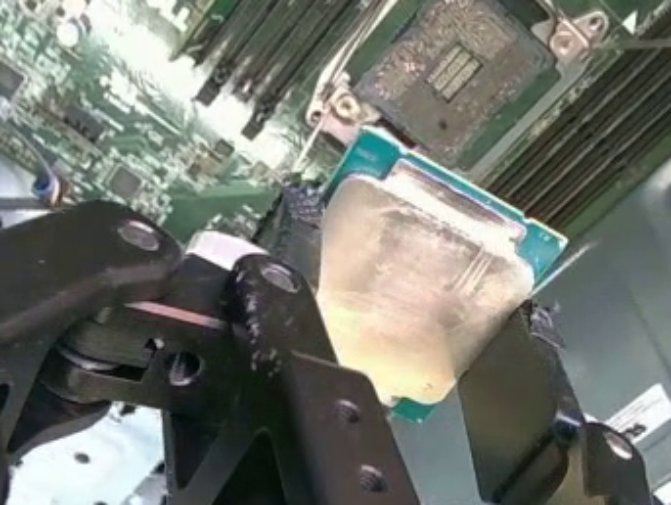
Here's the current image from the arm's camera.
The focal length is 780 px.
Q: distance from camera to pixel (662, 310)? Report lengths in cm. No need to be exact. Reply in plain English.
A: Looking through the camera, pixel (662, 310) is about 27 centimeters away.
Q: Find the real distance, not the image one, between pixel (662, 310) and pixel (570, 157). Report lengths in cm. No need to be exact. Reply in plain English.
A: A string stretched from pixel (662, 310) to pixel (570, 157) would measure 8 centimeters.
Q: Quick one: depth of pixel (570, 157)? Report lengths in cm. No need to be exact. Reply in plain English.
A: In this image, the depth of pixel (570, 157) is roughly 31 centimeters.
